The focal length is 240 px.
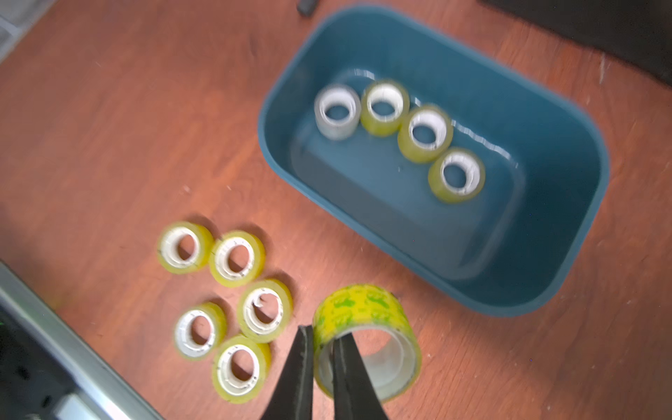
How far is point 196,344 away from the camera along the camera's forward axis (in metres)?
0.215

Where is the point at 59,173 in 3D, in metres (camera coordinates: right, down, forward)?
(-0.293, -0.035, 0.256)

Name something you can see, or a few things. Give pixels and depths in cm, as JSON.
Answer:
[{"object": "box", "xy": [589, 203], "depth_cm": 16.4}]

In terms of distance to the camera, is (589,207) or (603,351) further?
(603,351)

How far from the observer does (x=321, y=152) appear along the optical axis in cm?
24.5

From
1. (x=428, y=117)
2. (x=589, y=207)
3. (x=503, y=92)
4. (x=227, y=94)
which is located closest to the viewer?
(x=589, y=207)

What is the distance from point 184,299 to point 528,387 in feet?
1.061

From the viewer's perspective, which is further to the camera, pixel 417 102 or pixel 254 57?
pixel 254 57

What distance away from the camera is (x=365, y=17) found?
0.677 ft

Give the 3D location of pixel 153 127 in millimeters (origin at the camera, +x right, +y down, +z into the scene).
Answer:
(-193, -83, 261)

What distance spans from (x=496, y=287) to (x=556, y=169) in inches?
4.22

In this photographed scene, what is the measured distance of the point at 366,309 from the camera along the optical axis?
0.273ft

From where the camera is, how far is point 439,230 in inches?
8.95

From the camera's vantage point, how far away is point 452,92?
22.2cm

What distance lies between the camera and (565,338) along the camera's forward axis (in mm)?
212

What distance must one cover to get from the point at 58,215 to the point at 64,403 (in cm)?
16.9

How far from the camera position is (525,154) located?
0.724ft
